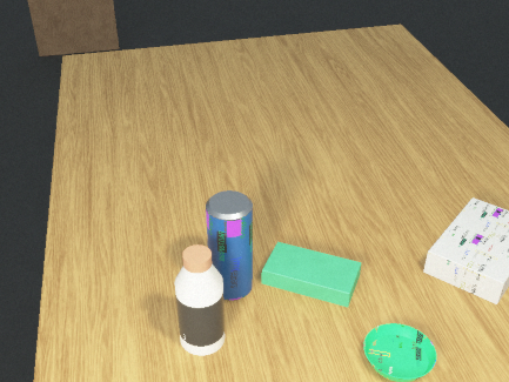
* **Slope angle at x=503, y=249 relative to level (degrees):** 0
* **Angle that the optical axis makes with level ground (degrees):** 36
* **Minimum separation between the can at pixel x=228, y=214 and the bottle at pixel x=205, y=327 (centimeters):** 4
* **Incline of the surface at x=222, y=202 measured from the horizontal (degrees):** 0
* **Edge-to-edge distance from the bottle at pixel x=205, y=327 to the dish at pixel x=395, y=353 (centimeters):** 15
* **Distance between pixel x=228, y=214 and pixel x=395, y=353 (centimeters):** 24
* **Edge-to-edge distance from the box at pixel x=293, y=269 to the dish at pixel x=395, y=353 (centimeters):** 5
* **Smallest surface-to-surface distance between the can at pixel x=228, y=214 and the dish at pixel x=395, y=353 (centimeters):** 15
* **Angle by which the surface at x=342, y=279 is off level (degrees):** 0
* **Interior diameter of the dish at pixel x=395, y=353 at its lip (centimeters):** 7
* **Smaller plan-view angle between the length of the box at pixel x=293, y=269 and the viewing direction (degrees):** 69
